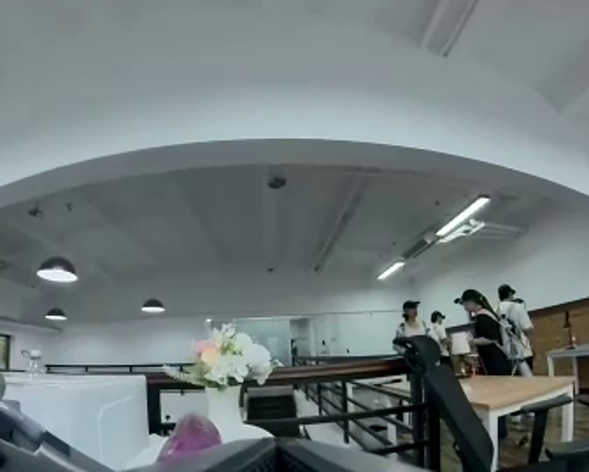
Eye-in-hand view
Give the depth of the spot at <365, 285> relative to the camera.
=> Approx. 485 cm.
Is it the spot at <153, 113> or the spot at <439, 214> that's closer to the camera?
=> The spot at <153, 113>.
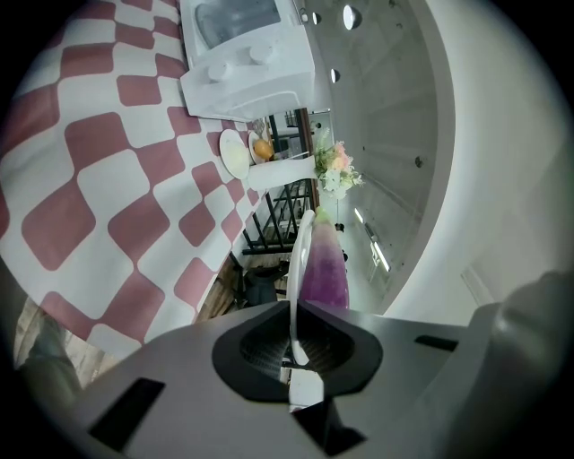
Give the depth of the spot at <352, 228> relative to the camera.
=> Approx. 499 cm.
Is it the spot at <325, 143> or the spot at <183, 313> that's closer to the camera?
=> The spot at <183, 313>.
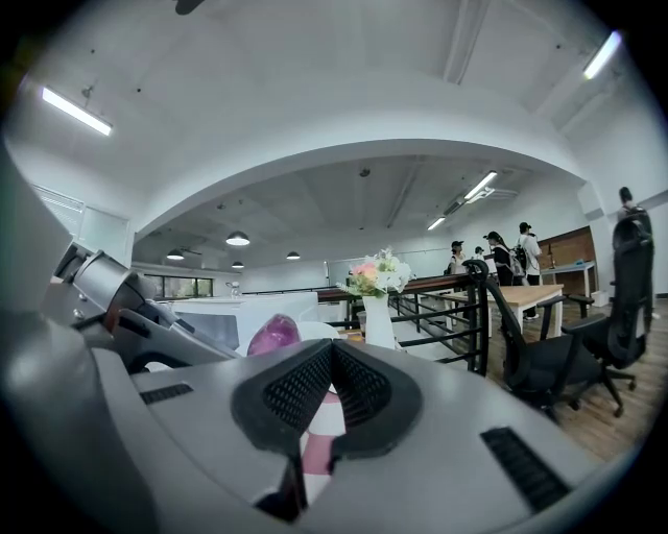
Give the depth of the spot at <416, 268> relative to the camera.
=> Approx. 430 cm.
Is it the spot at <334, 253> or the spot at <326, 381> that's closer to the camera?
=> The spot at <326, 381>.
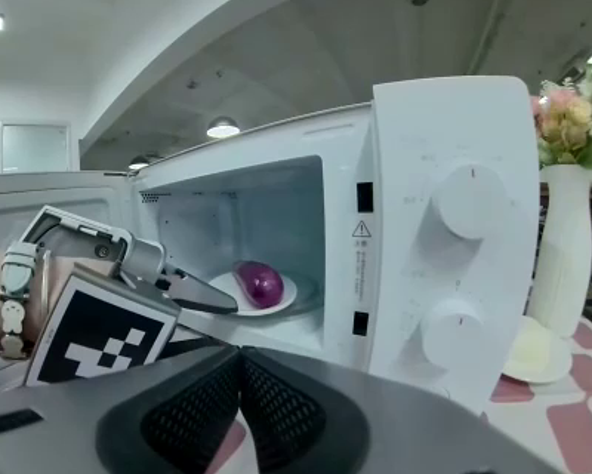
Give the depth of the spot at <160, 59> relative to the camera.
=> Approx. 123 cm.
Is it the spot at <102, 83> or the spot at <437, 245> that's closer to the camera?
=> The spot at <437, 245>.
